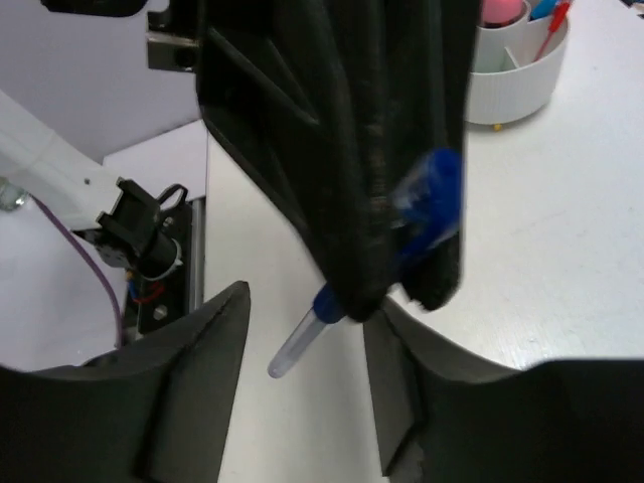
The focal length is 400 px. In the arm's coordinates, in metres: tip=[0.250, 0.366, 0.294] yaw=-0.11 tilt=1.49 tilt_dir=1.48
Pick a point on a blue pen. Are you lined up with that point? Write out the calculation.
Blue pen: at (428, 196)
Where the gripper would land if lowered straight down: (400, 424)
Gap right in the picture: about 0.047 m
Gap up in the picture: about -0.023 m, ignoring height (the point only appears above the landing spot because of the viewpoint)
Picture right, in the arm's axes = (cos(yaw), sin(yaw)) = (cos(-0.11), sin(-0.11)) = (0.994, -0.110)
Picture up, in the arm's axes = (-sin(yaw), cos(yaw)) = (0.110, 0.994)
Move = gap right * picture right + gap up * picture up = 0.047 * (0.994, -0.110) + (-0.023) * (0.110, 0.994) = (0.044, -0.028) m
Target = tip + move = (0.250, 0.366) + (0.044, -0.028) = (0.294, 0.338) m
Length of the move = sqrt(0.044^2 + (-0.028)^2) = 0.052 m
Lined up (within 0.02 m)? 0.052 >= 0.02, so no
